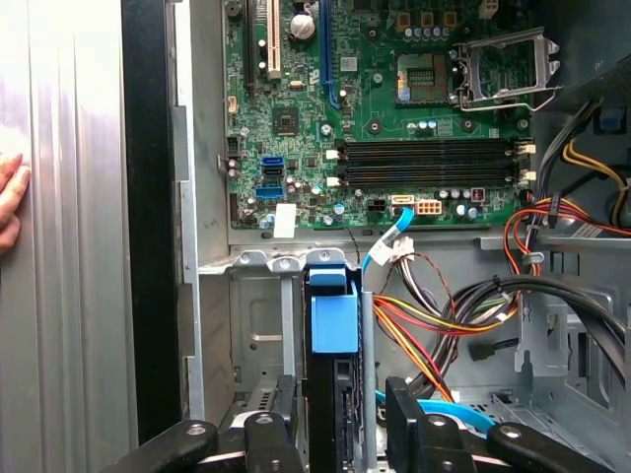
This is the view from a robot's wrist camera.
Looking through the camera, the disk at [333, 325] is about 7.0 in away.
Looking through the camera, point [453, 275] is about 12.9 in away.
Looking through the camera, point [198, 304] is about 6.7 in away.
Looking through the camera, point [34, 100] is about 13.3 in away.
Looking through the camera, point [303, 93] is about 12.3 in away.
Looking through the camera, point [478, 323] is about 10.5 in away.
